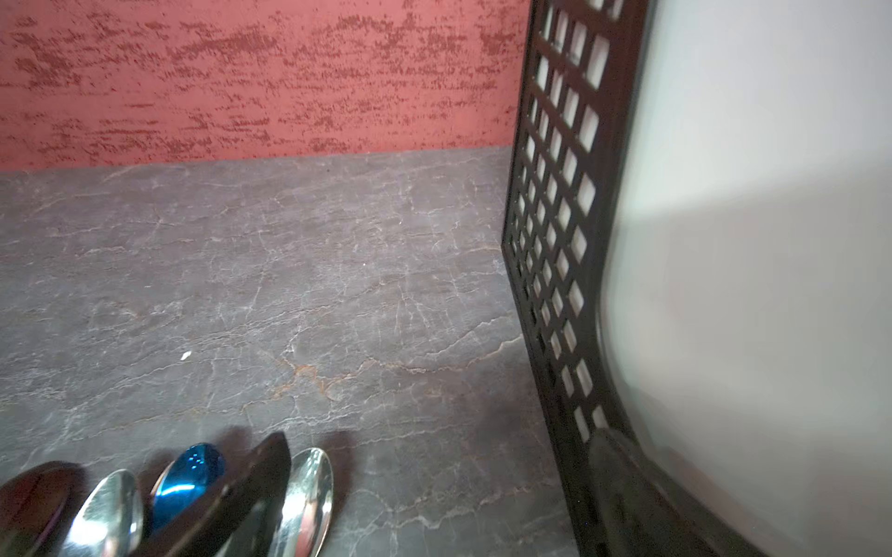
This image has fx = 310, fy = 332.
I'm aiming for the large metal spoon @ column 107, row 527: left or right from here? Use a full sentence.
Aligning the TCP with the large metal spoon @ column 107, row 527 requires a shift to the left.
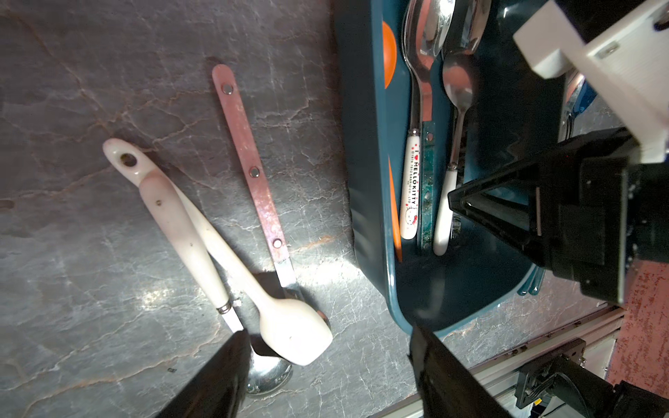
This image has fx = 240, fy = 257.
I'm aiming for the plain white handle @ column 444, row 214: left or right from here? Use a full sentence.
Aligning the TCP with the plain white handle @ column 444, row 214 requires a shift to the right.
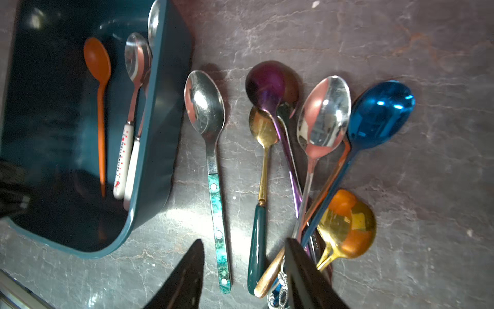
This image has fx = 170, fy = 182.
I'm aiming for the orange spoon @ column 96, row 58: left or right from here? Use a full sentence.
Aligning the TCP with the orange spoon @ column 96, row 58 requires a shift to the left.
